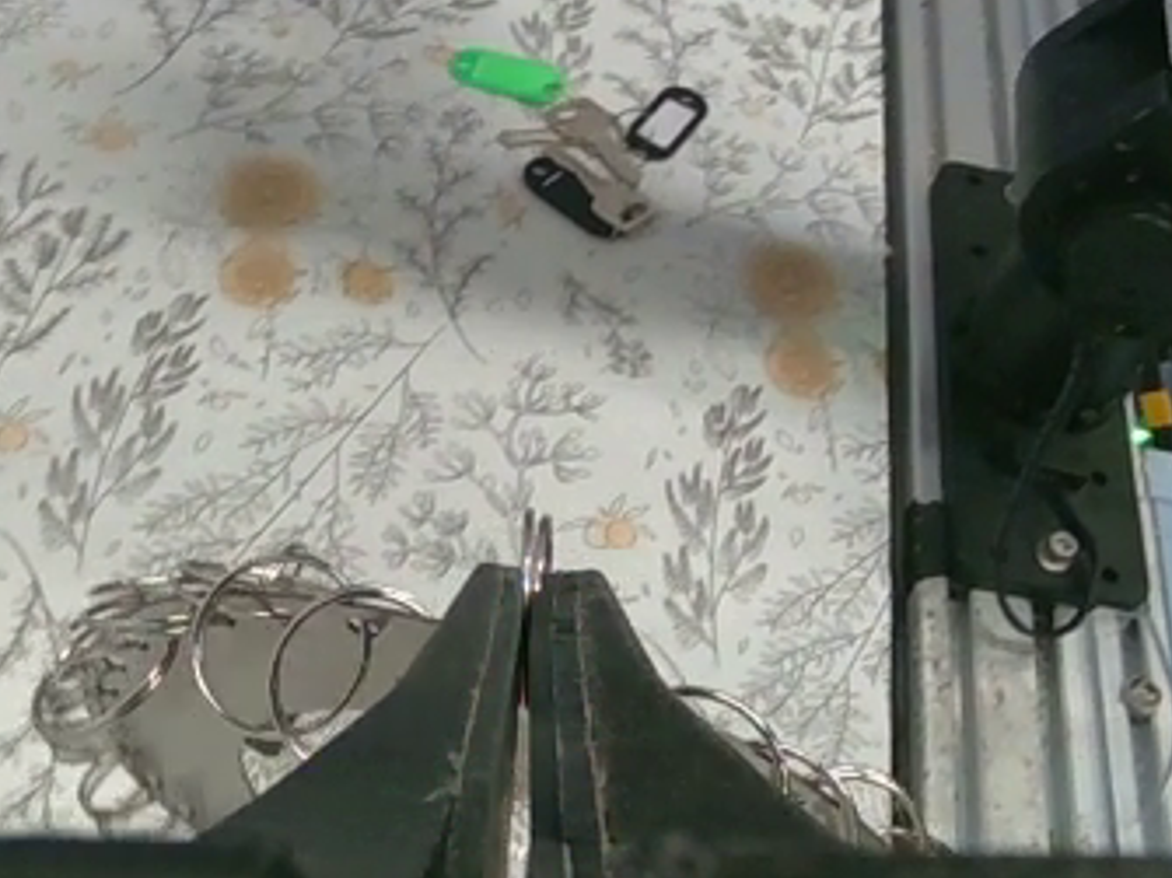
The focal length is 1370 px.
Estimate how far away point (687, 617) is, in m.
0.442
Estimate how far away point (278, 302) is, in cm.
48.9
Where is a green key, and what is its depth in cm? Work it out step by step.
Pixel: (502, 75)
Endpoints: (451, 61), (566, 90)
Size in the image = √((566 - 451)² + (90 - 61)²) = 119 px
Real size ≈ 5.0 cm
Depth = focal length · real size / size in the image = 1370 · 5.0 / 119 = 57.6 cm
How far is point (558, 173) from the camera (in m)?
0.543
